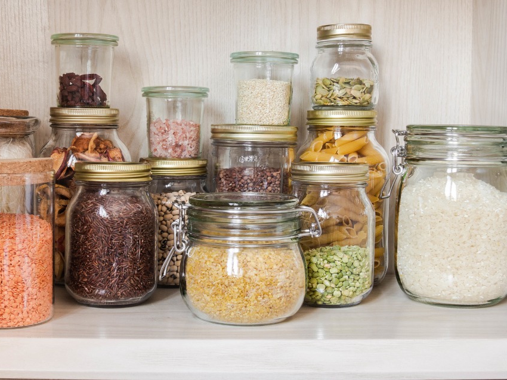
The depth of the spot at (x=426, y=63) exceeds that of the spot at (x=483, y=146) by 176 mm.
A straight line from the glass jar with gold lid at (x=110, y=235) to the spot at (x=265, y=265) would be 155 mm long.
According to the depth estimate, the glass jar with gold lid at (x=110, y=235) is 980 mm from the camera.
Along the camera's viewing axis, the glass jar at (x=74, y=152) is 1075 mm out.
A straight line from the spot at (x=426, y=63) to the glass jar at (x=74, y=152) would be 432 mm long.
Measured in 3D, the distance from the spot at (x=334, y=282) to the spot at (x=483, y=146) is 201 mm.
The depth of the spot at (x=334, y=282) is 999 mm.
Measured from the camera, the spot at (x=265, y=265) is 931 mm away.
